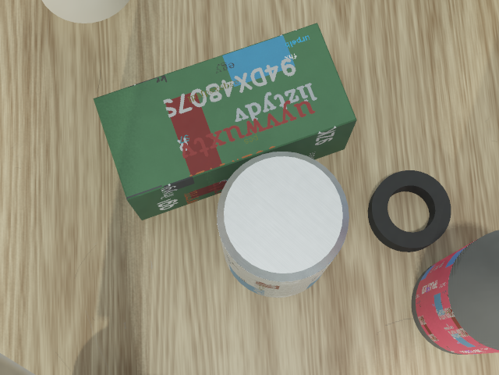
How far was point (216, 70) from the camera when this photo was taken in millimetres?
506

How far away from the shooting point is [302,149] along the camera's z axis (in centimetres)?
52.3

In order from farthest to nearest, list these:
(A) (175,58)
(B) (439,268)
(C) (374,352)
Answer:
(A) (175,58) → (C) (374,352) → (B) (439,268)

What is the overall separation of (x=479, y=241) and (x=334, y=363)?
0.501ft

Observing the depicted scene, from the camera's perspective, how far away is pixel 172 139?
0.496 meters

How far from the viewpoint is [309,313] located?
0.541 meters

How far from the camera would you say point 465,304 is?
41.9 cm

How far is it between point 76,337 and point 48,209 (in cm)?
9.0

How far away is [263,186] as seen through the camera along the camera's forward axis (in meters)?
0.448

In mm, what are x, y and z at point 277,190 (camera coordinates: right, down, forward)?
(15, 2, 447)

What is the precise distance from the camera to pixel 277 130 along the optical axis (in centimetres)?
49.7

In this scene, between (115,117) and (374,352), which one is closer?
(115,117)

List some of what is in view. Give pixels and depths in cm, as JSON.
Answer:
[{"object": "box", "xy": [224, 119], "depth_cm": 49.9}]

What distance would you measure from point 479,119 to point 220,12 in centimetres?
20.3

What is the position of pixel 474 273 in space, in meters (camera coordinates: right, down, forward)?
(0.116, 0.044, 0.415)

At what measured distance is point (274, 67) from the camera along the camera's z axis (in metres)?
0.506

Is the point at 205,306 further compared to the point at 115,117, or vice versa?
the point at 205,306

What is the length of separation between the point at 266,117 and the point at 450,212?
0.469ft
